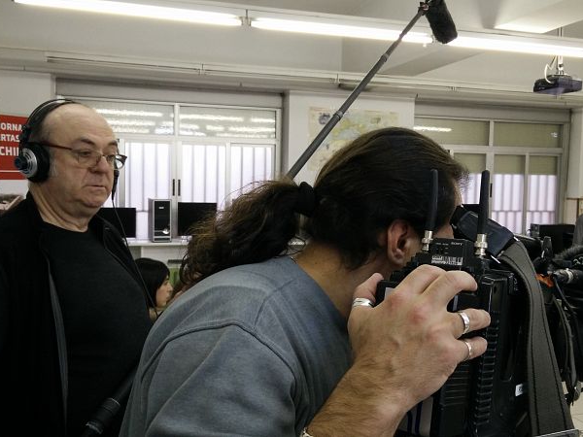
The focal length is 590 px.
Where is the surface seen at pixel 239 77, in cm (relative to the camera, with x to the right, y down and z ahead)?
(-57, -156, 652)

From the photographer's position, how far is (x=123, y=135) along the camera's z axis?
689 cm

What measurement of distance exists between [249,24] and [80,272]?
2743mm

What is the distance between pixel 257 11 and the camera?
12.2ft

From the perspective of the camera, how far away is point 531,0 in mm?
4036

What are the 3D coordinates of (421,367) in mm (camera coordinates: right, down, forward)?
(158, 182, 707)

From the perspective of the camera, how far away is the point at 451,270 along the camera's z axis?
749mm

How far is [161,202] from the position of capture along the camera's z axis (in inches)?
259

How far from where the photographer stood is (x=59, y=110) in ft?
5.53

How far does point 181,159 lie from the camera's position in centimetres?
712

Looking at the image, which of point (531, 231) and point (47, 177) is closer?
point (47, 177)

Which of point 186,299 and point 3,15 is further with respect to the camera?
point 3,15

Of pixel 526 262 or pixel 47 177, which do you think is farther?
pixel 47 177

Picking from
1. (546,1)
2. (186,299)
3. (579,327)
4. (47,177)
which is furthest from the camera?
(546,1)

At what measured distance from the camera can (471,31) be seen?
13.5ft

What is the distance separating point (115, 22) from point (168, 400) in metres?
6.54

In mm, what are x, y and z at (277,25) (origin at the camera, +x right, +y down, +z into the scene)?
(-93, -1292, 3944)

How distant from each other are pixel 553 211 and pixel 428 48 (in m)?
4.37

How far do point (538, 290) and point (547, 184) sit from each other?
8.11m

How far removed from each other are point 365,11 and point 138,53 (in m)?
2.55

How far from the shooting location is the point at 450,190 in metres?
0.95

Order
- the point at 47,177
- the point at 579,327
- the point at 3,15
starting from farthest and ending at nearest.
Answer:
the point at 3,15, the point at 47,177, the point at 579,327

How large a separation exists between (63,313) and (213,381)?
859 mm
